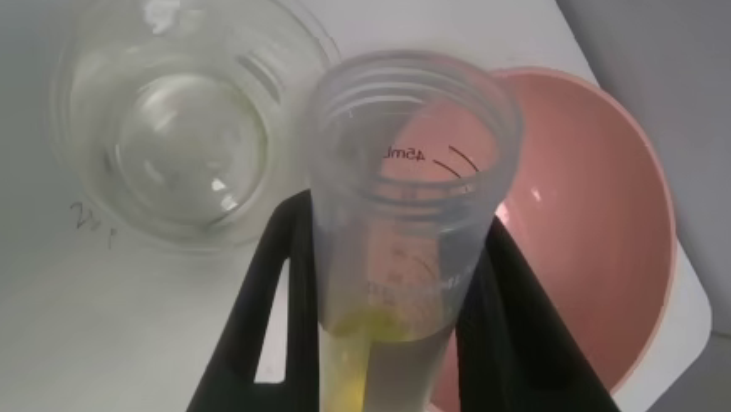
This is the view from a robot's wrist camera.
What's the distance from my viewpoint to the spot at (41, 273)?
23 centimetres.
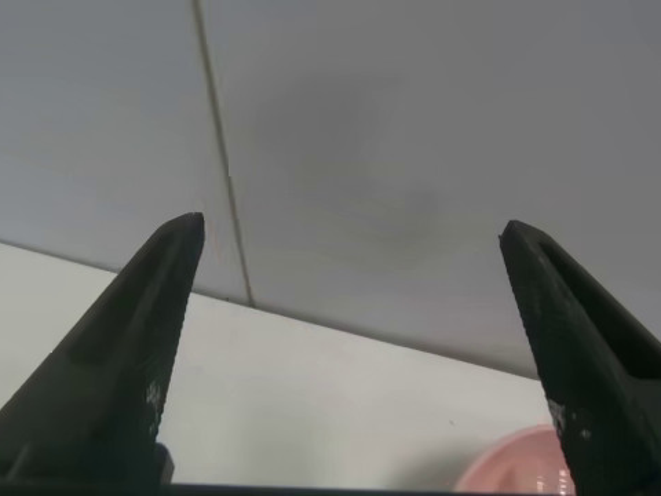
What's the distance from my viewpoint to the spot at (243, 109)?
21 centimetres.
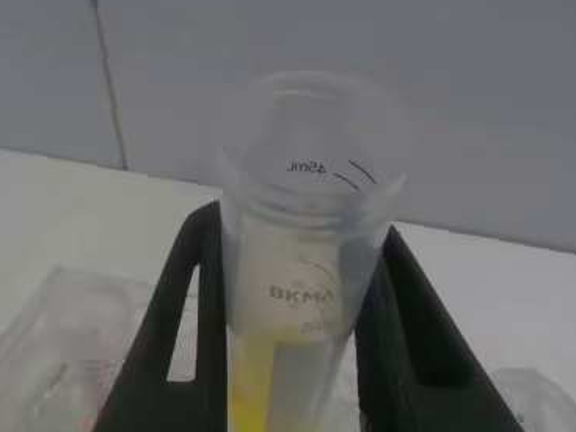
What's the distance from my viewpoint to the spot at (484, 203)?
39 centimetres.
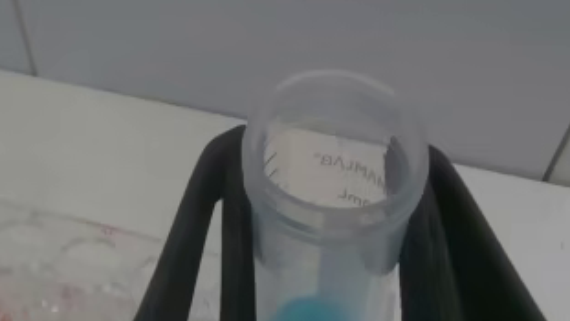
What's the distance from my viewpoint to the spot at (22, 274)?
26 centimetres.
